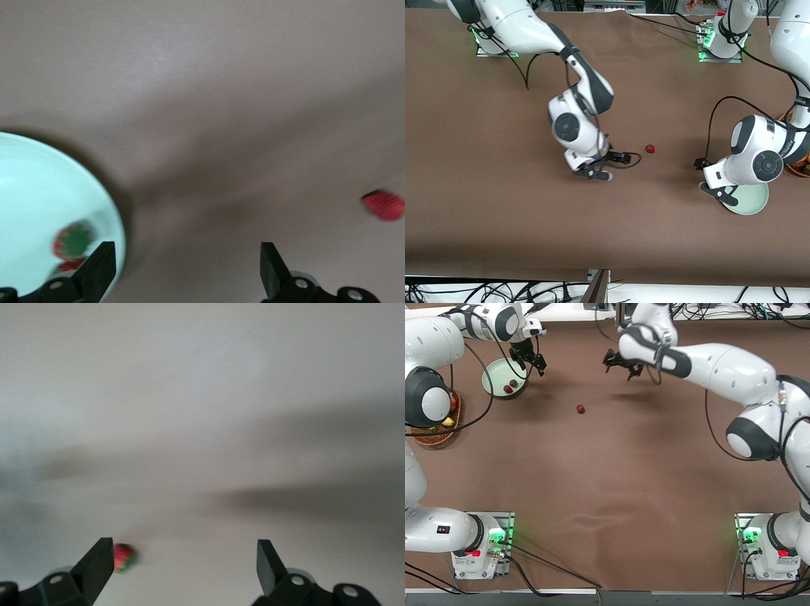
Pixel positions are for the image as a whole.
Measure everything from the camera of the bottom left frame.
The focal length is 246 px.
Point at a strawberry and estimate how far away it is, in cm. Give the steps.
Position in the image: (123, 556)
Edges: (125, 544), (125, 570)
Span in pixels = 570 - 544 = 26 px
Physical span ≈ 3.6 cm
Depth = focal length · physical span / span in pixels = 246 · 3.6 / 26 = 34.1 cm
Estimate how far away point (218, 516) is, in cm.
27.5
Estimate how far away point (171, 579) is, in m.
0.317
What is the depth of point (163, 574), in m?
0.319
